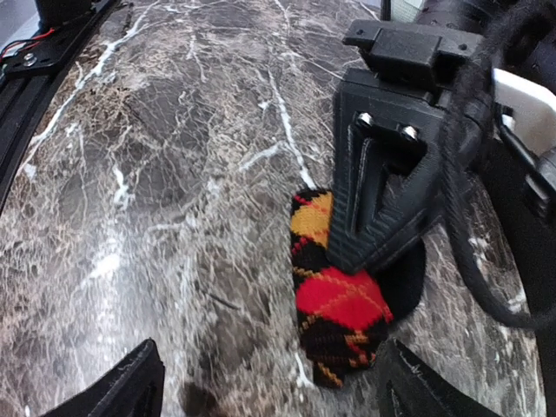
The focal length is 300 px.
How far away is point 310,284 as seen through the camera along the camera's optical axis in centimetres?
12.3

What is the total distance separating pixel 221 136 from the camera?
0.189 metres

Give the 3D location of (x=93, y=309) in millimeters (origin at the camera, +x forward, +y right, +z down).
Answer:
(122, -86, 49)

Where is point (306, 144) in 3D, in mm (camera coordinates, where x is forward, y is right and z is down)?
(198, 25, -44)

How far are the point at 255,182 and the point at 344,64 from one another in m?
0.176

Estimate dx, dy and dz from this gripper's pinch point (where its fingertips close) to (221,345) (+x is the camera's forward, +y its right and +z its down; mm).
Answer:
(33, -23, 11)

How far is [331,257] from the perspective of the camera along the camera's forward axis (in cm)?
12.5

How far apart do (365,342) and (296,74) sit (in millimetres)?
217

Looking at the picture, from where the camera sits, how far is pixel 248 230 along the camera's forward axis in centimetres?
15.8

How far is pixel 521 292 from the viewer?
168mm

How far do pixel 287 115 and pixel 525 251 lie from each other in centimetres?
21.6

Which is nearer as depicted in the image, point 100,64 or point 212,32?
point 100,64

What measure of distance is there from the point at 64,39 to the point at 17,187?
0.574ft

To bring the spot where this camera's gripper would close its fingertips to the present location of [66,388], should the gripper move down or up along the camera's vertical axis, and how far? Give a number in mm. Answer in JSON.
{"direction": "down", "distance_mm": 33}

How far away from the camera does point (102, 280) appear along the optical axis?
13.0 centimetres

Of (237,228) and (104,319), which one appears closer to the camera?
(104,319)

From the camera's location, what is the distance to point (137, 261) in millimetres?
139

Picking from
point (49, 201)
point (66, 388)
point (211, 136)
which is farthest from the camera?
point (211, 136)

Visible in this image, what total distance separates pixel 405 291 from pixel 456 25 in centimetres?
13.6

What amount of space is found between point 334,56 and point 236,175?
18.5cm

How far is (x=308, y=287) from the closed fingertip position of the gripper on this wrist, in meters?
0.038

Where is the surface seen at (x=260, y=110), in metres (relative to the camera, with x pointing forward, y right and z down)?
(0.208, -0.007, -0.071)

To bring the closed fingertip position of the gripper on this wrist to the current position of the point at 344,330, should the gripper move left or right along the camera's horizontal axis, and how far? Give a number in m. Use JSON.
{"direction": "right", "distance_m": 0.029}

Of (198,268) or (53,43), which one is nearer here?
(198,268)

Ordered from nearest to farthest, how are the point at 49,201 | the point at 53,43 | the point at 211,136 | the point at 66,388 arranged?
the point at 66,388, the point at 49,201, the point at 211,136, the point at 53,43

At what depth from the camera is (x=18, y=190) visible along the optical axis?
5.61 inches

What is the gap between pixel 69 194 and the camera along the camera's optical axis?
149 mm
